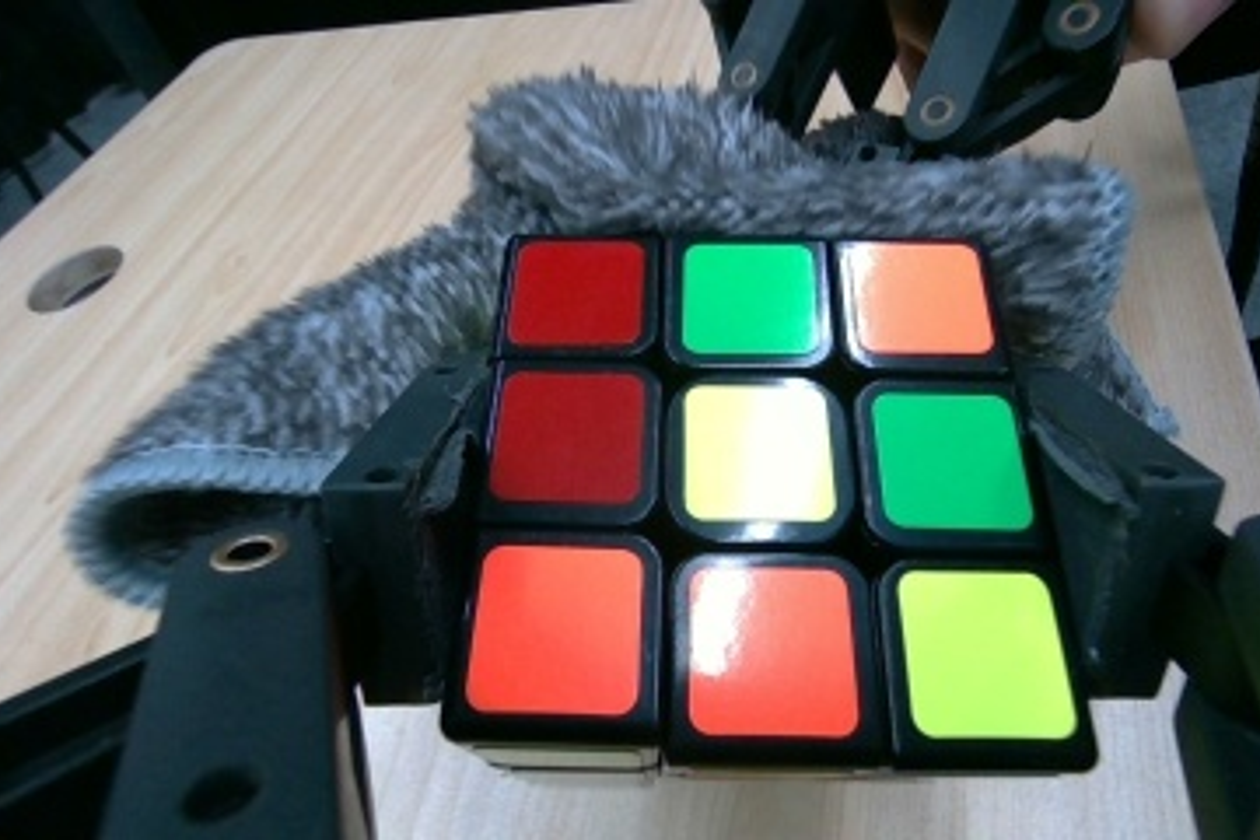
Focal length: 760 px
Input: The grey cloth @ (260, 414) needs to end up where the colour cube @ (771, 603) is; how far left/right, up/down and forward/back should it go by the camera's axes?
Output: 7.3 cm to the right / 2.0 cm down / 3.6 cm back
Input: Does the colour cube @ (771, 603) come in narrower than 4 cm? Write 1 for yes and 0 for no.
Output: 0
